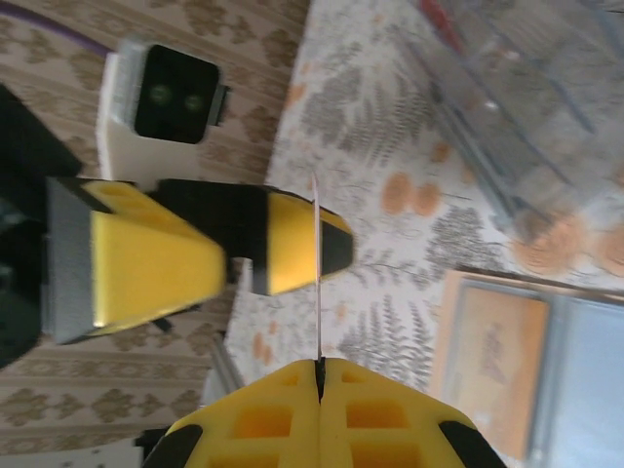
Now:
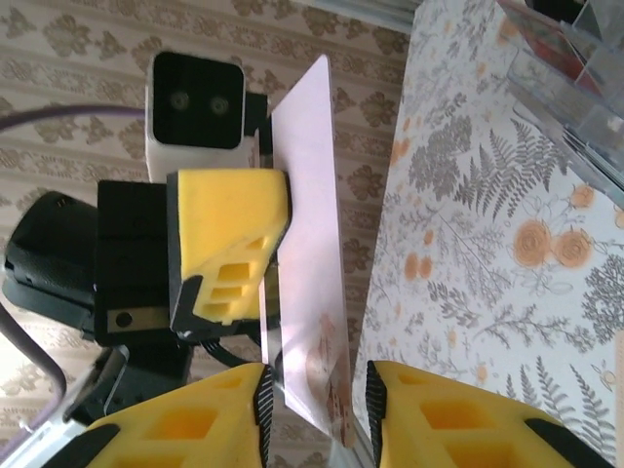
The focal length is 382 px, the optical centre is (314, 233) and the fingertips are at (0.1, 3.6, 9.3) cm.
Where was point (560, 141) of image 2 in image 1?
[431, 99]
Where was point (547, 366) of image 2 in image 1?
[393, 302]
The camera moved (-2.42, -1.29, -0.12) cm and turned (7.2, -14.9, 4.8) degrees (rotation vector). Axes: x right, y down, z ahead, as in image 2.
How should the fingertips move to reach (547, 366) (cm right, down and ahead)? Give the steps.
Same point in image 1: (393, 302)
Lens distortion: small, but the shift is too small to rely on once the turn is undone
Estimated depth ≈ 28.6 cm
Right of the camera ≈ 17.7 cm
Down from the camera ≈ 10.1 cm
From the fingertips = (right, down, depth) - fingertips = (17.7, 10.1, 28.6) - (0.1, 3.6, 9.3) = (17.6, 6.5, 19.3) cm
Between the fingers? no
